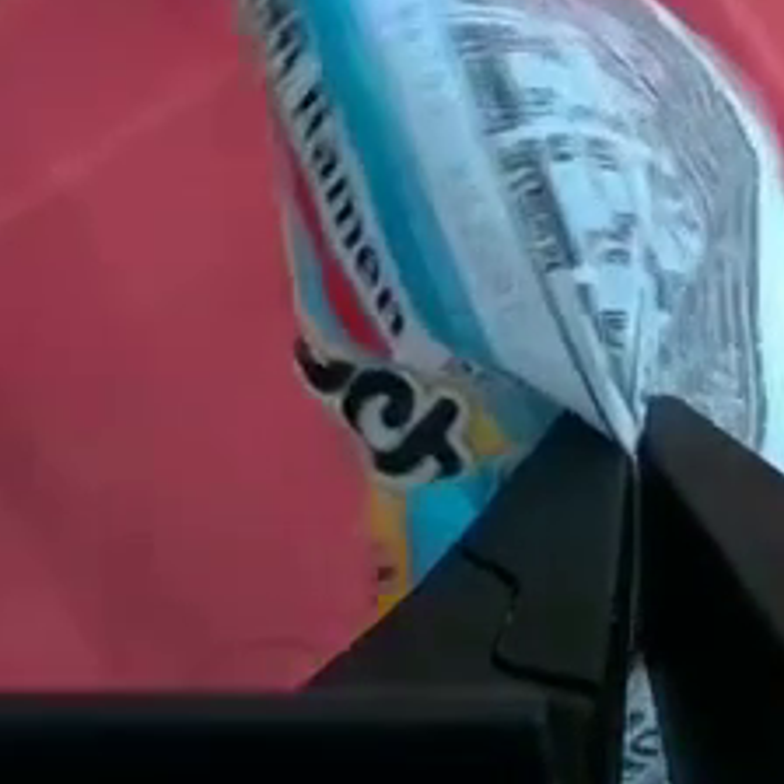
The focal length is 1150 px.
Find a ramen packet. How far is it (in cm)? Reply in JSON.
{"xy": [540, 190], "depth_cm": 9.7}
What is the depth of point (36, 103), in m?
0.233
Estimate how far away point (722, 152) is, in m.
0.112
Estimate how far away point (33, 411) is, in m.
0.229
